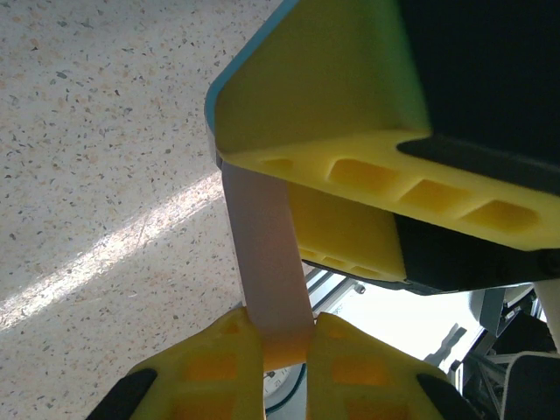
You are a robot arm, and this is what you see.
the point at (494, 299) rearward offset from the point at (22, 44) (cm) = 58.6
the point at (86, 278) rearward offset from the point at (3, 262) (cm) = 3.1
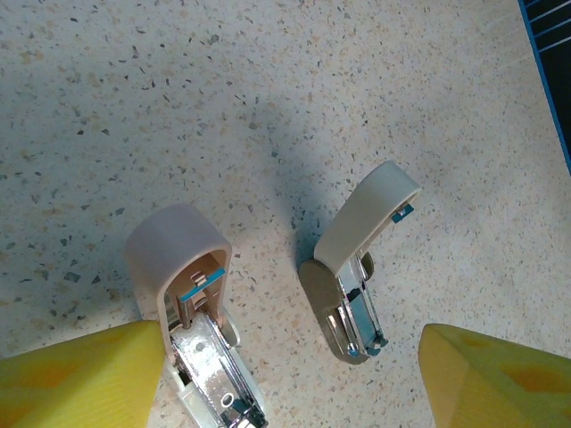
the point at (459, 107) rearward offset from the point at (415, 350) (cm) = 6.7
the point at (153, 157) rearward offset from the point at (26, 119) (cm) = 2.3
